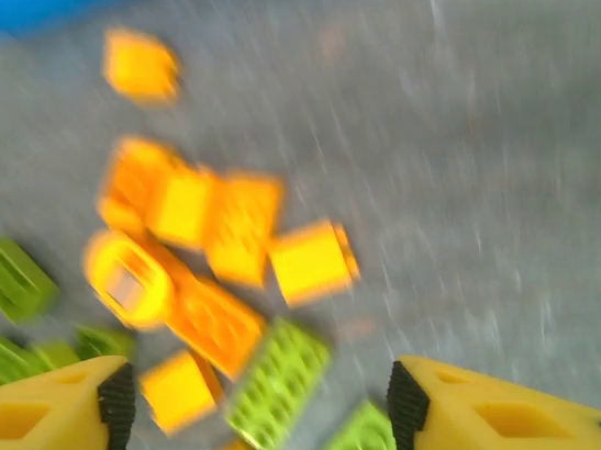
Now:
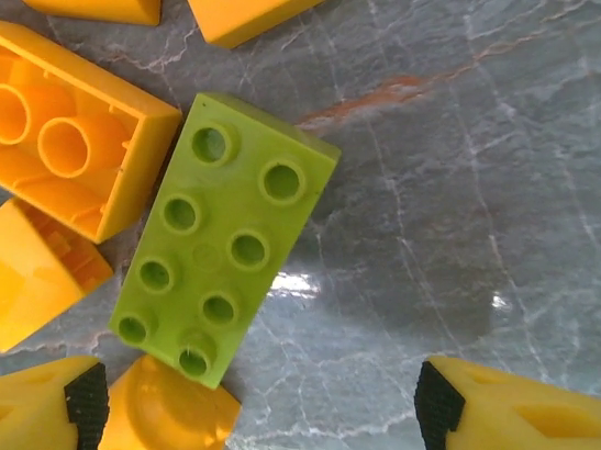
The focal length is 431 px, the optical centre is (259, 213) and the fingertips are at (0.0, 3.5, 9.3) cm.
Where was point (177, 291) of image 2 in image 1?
[260, 403]
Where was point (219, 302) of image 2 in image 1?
[279, 411]
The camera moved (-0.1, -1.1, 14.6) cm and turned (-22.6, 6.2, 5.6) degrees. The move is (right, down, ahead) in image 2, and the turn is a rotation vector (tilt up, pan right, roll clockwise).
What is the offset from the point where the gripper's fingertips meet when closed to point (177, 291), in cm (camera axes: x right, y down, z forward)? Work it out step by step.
In image 1: (260, 403)
Lens distortion: small
Corrected for the turn = (260, 403) rotated by (22.6, -6.2, -5.6) degrees = (224, 224)
Shift in y = 224 - 291 = -67 px
Pixels from centre = 224 - 213 = 11 px
Depth = (focal length × move down - pixels from centre × move ahead) / shift = (431 × (-1.1) - 11 × 14.6) / (-67) = (-474.1 - 160.6) / (-67) = -634.7 / (-67) = 9.5 cm
Right of the camera = (x - centre x) × depth / focal length = (177 - 259) × 9.5 / 431 = -1.8 cm
Down from the camera = (y - centre y) × depth / focal length = (291 - 213) × 9.5 / 431 = 1.7 cm
From the fingertips = (right, down, depth) - fingertips = (-1.8, 1.7, 9.5) - (0.0, 3.5, 9.3) = (-1.8, -1.8, 0.2) cm
Between the fingers? maybe
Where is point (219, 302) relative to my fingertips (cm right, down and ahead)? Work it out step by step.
In image 1: (279, 411)
Lens distortion: small
Corrected for the turn = (279, 411) rotated by (22.6, -6.2, -5.6) degrees = (242, 228)
Shift in y = 228 - 302 = -74 px
Pixels from centre = 228 - 213 = 15 px
Depth = (focal length × move down - pixels from centre × move ahead) / shift = (431 × (-1.1) - 15 × 14.6) / (-74) = (-474.1 - 219) / (-74) = -693.1 / (-74) = 9.4 cm
Right of the camera = (x - centre x) × depth / focal length = (219 - 259) × 9.4 / 431 = -0.9 cm
Down from the camera = (y - centre y) × depth / focal length = (302 - 213) × 9.4 / 431 = 1.9 cm
From the fingertips = (right, down, depth) - fingertips = (-0.9, 1.9, 9.4) - (0.0, 3.5, 9.3) = (-0.9, -1.6, 0.1) cm
Between the fingers? maybe
